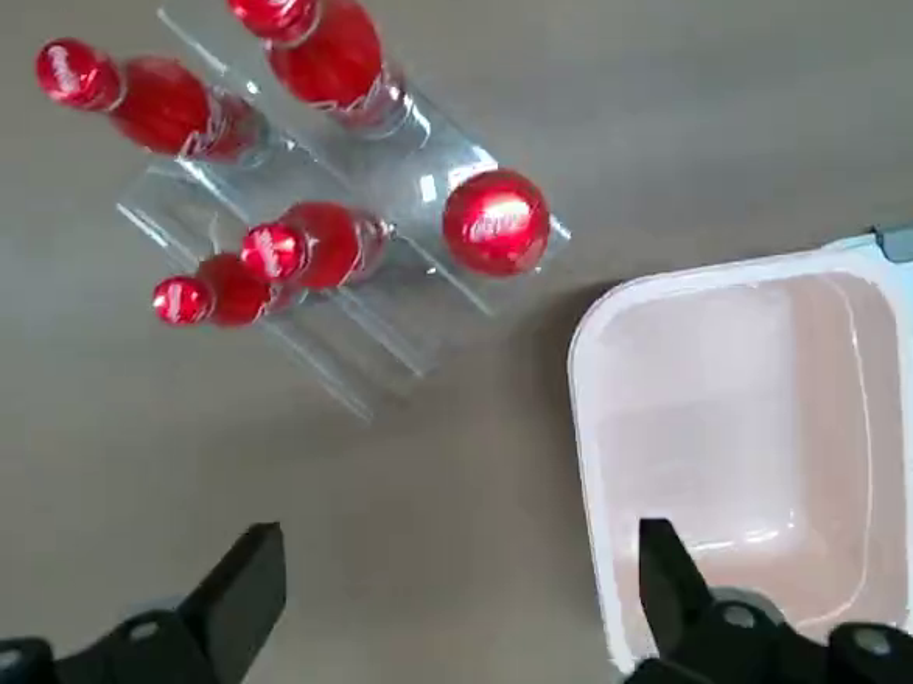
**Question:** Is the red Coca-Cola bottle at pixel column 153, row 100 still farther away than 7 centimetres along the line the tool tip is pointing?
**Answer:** Yes

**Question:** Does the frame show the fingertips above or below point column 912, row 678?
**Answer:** Above

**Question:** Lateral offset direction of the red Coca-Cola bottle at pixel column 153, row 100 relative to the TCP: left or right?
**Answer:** left

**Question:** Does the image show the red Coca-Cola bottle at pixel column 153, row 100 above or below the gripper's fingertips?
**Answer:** Above

